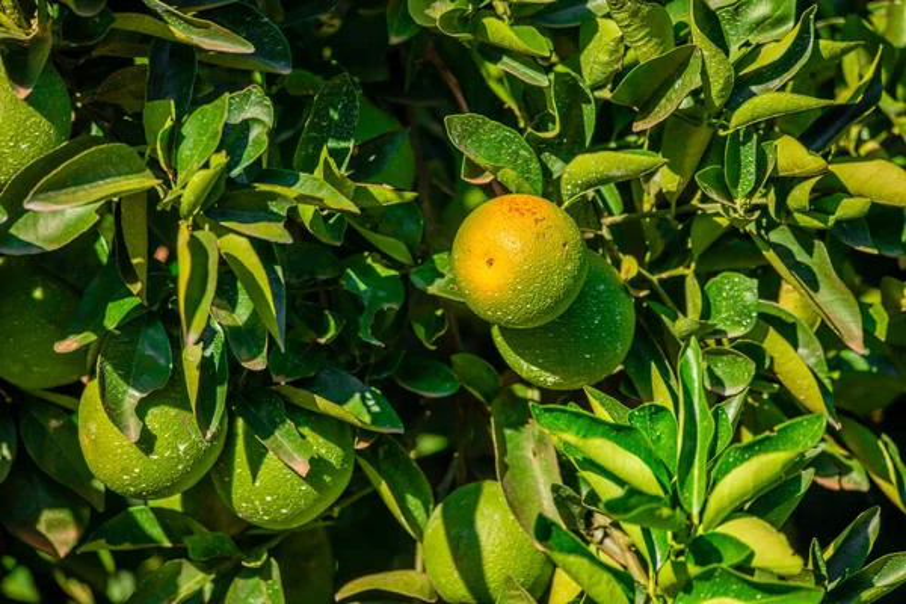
At its longest, the green leaf @ (693, 431) measures roughly 93 mm.
The orange-green fruit @ (156, 443) is approximately 74 mm in width.
From where the picture was taken, the orange-green fruit @ (156, 443) is about 982 mm away.
The real width of the leaf with pointed tip @ (133, 370) is roughly 37 mm.
The true width of the orange with water droplets @ (518, 261) is 68 mm.
